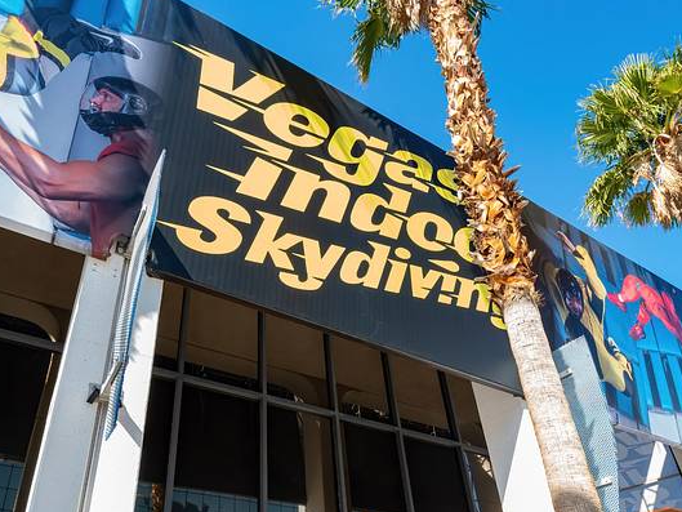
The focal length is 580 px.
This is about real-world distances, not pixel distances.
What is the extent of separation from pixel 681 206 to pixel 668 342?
3250 millimetres

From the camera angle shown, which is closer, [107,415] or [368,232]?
[107,415]

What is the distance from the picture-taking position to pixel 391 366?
10.2 metres

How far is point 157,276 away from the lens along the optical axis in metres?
5.13

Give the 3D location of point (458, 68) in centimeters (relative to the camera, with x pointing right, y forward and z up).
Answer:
(130, 656, 208)

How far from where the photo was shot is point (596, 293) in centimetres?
1117

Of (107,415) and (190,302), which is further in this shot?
(190,302)

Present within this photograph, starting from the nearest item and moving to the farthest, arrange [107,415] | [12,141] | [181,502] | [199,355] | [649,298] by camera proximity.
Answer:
[107,415], [12,141], [181,502], [199,355], [649,298]

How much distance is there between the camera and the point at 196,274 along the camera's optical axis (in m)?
5.40

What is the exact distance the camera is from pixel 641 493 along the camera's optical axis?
13.1 m

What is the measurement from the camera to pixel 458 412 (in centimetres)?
1162

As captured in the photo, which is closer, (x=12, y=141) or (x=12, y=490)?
(x=12, y=141)

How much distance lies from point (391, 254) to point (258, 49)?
10.2 feet

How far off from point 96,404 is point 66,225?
5.07 feet

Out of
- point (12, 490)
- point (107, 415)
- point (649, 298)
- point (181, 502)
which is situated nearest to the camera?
point (107, 415)

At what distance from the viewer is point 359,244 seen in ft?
23.6

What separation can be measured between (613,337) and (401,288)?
572cm

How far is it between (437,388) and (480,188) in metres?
6.14

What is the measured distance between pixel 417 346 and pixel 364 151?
8.89 ft

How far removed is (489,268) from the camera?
5.56m

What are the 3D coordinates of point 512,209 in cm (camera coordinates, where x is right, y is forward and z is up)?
(167, 579, 45)

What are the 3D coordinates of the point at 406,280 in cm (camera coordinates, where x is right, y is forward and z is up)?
(83, 748, -31)

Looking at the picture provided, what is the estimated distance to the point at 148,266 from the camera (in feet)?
16.6
